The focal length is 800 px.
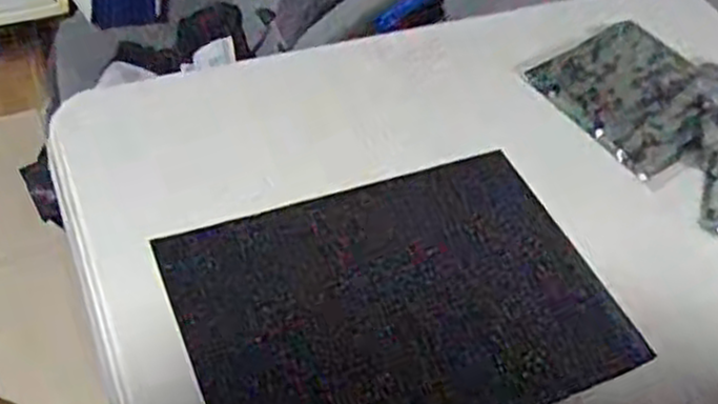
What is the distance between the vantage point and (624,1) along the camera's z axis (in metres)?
0.71

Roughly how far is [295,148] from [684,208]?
325 millimetres

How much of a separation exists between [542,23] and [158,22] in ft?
2.91

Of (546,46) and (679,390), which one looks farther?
(546,46)

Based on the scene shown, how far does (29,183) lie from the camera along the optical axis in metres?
1.16

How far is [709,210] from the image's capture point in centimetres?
57.4

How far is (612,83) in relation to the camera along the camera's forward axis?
654mm

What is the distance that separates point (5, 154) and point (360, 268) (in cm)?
123.9

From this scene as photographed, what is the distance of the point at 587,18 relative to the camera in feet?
2.32

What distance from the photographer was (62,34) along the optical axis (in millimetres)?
1356

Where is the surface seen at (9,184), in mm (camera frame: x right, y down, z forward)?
(-685, -34, 1516)

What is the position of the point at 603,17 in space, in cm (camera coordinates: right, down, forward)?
(21.0, -16.0, 70.6)

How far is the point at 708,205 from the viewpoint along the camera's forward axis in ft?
1.89

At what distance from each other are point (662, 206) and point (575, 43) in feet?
0.55

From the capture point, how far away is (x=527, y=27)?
0.70 meters

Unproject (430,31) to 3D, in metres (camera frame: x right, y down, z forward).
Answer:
(0.058, -0.142, 0.666)

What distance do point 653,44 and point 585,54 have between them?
2.60 inches

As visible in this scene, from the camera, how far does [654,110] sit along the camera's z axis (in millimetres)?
636

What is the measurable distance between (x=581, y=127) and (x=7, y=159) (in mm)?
1213
